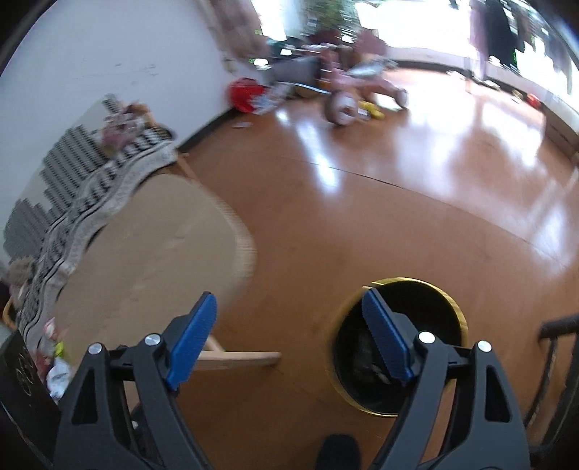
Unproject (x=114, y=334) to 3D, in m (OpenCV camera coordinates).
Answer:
(-0.276, 0.151, 0.237)

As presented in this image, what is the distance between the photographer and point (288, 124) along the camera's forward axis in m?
1.442

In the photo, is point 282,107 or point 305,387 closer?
point 305,387

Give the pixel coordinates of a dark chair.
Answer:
[557, 329]

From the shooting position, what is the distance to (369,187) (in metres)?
0.860

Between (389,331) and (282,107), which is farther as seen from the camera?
(282,107)

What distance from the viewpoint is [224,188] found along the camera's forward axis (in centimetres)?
117.2

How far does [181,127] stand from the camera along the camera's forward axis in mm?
1633

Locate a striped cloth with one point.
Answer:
[83, 195]

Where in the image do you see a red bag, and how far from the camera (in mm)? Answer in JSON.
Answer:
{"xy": [246, 92], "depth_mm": 1751}

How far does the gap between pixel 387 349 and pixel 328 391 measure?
0.538 metres

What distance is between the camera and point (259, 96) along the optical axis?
5.987 feet

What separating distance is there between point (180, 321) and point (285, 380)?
0.572 meters

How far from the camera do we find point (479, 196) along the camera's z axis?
66.0cm

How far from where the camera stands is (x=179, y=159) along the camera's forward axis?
3.484ft

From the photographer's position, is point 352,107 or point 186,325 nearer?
point 186,325

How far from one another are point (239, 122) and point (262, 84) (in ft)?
2.332

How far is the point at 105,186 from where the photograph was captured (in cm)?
77.3

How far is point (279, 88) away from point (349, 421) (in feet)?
8.206

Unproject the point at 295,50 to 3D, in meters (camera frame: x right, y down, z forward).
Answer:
(0.044, -2.011, 1.763)
